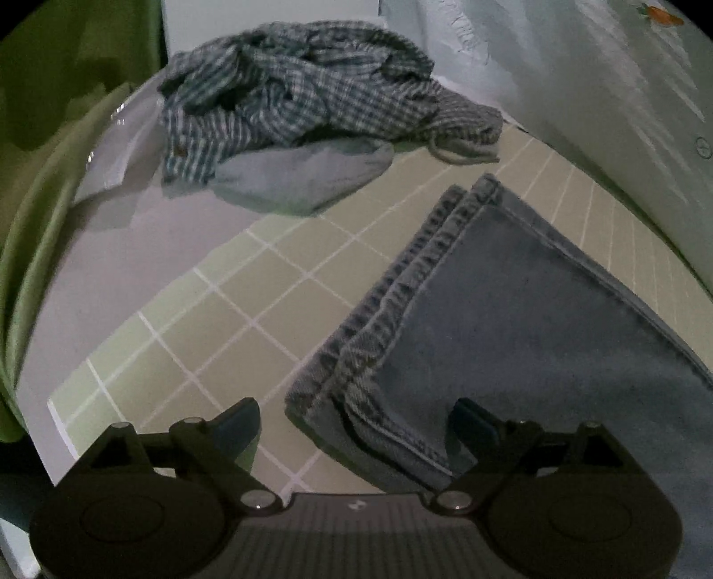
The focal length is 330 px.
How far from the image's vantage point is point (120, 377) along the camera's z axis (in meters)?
0.156

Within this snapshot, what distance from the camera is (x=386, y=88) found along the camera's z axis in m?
0.259

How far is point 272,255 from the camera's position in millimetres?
211

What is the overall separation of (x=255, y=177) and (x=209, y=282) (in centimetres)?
8.6

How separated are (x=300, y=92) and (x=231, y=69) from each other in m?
0.060

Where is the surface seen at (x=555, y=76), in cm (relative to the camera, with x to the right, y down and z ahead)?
(27.6, -35.0, 30.1)

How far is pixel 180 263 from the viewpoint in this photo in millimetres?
201

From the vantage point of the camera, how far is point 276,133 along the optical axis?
235mm

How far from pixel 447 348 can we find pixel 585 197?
33.0 centimetres

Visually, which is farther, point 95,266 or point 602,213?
point 602,213

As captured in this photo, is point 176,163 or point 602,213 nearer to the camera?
point 176,163

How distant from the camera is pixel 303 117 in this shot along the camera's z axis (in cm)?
22.6

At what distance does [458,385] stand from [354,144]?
8.95 inches

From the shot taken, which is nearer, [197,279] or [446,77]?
[197,279]

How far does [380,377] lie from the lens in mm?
165

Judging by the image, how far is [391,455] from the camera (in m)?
0.147

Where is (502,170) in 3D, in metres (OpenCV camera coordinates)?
(0.162, -0.175, 0.317)
